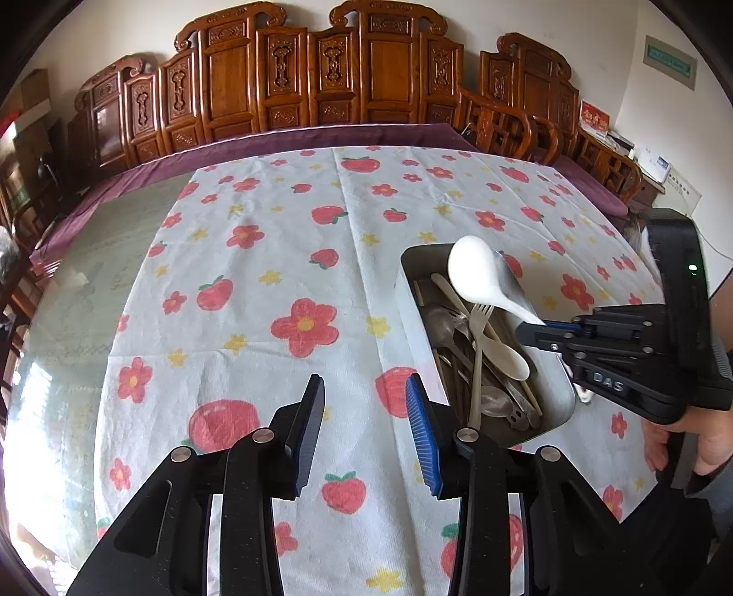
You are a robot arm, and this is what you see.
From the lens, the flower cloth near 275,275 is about 13 in away.
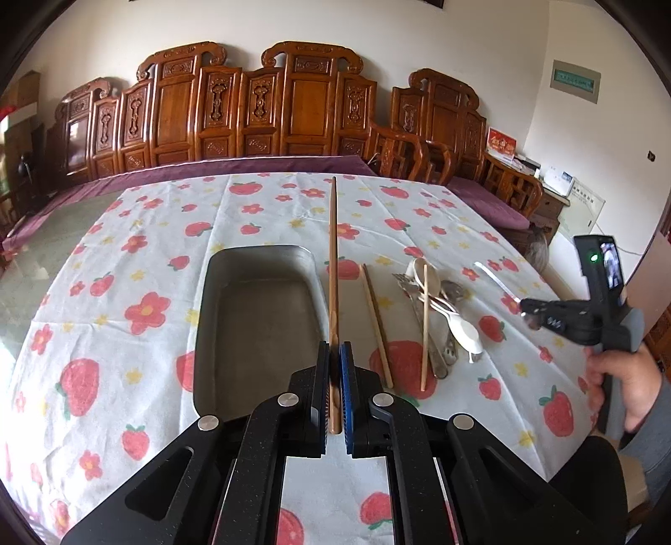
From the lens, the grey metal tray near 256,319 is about 11 in away.
